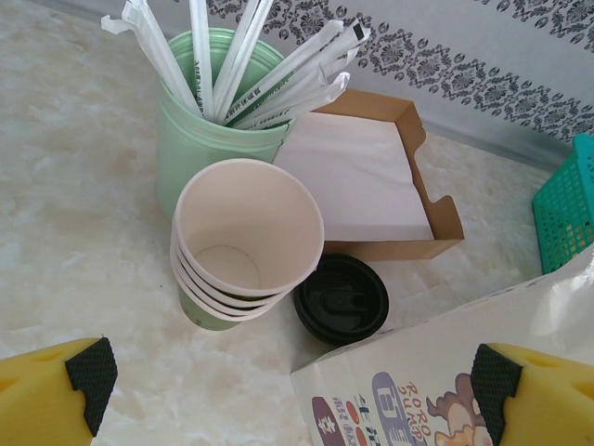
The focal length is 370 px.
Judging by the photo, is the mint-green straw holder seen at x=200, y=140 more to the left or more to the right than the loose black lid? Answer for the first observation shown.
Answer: Left.
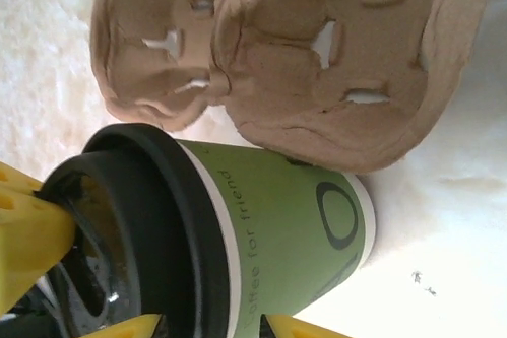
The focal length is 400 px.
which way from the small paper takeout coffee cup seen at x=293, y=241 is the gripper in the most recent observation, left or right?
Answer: Left.
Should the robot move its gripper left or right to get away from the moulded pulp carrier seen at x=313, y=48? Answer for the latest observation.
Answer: Left.
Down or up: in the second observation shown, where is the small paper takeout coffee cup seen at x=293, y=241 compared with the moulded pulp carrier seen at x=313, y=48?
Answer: Down.
